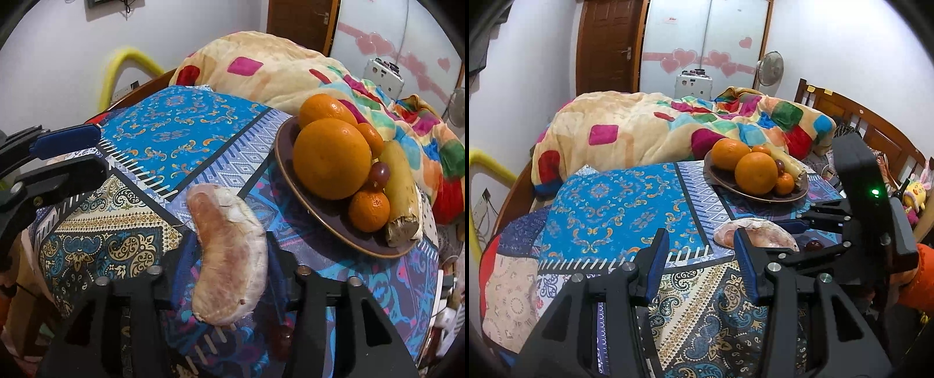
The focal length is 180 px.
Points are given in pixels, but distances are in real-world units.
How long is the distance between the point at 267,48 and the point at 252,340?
28.24 inches

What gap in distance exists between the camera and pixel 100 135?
0.100 m

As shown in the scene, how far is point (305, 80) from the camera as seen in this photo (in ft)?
1.220

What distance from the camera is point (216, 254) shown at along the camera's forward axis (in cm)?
10.2

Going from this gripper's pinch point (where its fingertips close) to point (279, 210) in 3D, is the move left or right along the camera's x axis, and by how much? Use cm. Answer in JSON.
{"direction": "right", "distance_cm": 4.0}

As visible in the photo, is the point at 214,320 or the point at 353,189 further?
the point at 353,189

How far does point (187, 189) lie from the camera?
0.149 meters

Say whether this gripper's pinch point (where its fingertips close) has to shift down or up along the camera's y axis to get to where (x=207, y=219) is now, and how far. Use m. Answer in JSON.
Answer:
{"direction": "up", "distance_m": 0.019}

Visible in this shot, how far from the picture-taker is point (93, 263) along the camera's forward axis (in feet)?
0.341

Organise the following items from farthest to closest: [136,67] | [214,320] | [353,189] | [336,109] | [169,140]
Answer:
[136,67] > [169,140] > [336,109] > [353,189] > [214,320]

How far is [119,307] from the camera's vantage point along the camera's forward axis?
60 millimetres

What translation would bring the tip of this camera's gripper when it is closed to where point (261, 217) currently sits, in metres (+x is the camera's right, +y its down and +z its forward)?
(0.025, -0.018, 0.006)

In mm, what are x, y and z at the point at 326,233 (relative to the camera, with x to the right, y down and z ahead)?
(78, 32, 124)

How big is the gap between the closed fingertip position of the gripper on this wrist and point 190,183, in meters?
0.059

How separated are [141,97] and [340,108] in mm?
589

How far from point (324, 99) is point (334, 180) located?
0.087 m

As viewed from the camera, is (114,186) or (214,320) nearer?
(214,320)

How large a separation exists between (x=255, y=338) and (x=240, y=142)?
0.580ft

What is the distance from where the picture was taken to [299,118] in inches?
6.42

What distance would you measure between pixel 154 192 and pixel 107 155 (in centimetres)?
9.4

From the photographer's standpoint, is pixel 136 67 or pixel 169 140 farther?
pixel 136 67

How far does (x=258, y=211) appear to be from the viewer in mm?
137

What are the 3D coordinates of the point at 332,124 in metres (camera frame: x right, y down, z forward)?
(0.074, -0.048, 0.104)

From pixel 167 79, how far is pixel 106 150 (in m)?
0.539

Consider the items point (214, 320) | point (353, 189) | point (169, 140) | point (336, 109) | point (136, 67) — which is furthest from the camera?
point (136, 67)

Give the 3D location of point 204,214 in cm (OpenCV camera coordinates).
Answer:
(-1.6, 1.4, 11.9)

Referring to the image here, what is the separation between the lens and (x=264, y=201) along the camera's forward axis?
5.62 inches
